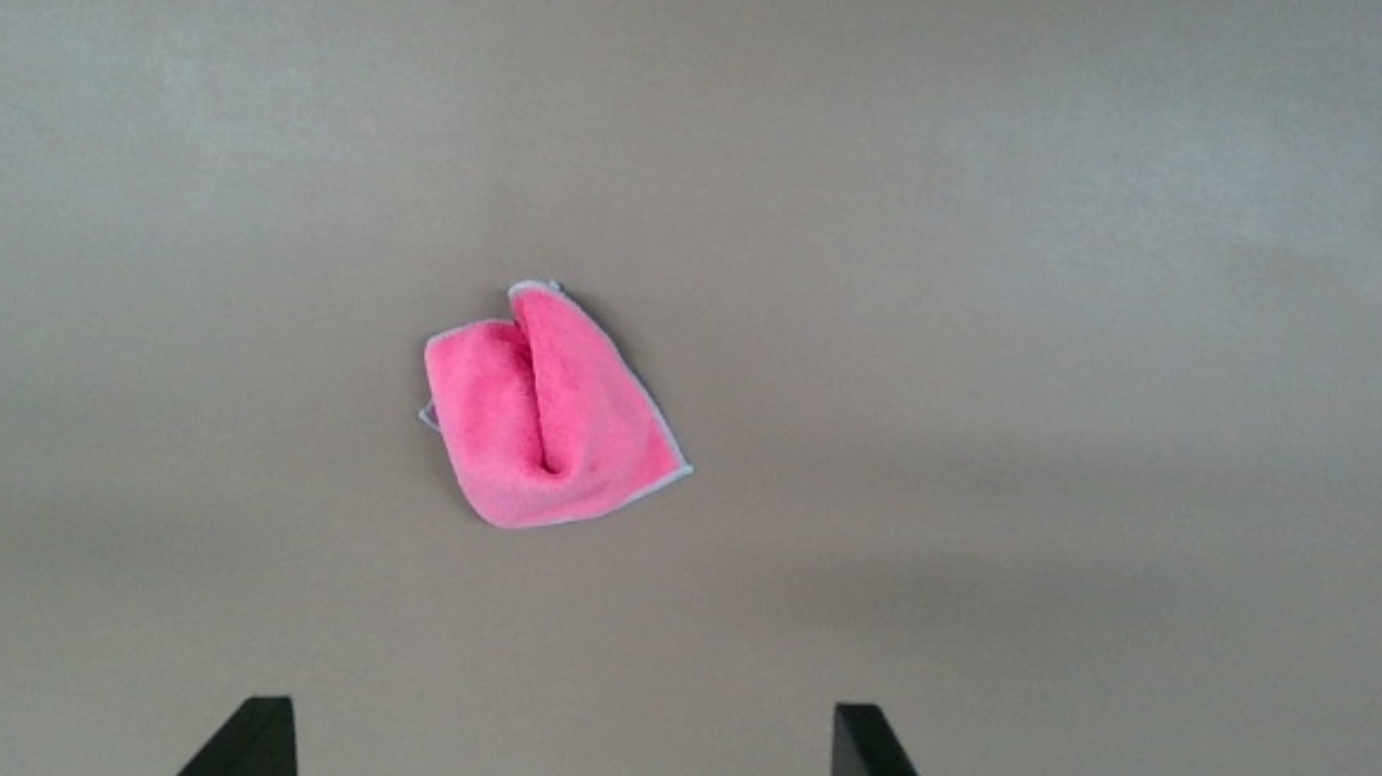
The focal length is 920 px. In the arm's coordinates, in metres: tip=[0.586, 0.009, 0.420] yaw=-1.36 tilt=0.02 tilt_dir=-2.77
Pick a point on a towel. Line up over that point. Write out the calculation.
Towel: pixel (557, 435)
Going straight down, the gripper lands at: (606, 407)
Offset right in the image ≈ -0.027 m
Offset up in the image ≈ -0.014 m
Image right, in the arm's axes = (cos(yaw), sin(yaw)) = (cos(-1.36), sin(-1.36)) = (0.209, -0.978)
Image up, in the arm's axes = (-sin(yaw), cos(yaw)) = (0.978, 0.209)
Move = offset right · image right + offset up · image up = -0.027 · (0.209, -0.978) + (-0.014) · (0.978, 0.209) = (-0.019, 0.023) m
New position = tip + move = (0.586, 0.009) + (-0.019, 0.023) = (0.567, 0.032) m
Distance to move = √((-0.019)² + 0.023²) = 0.030 m
Lined up already (within 0.02 m)? 0.030 ≥ 0.02, so no
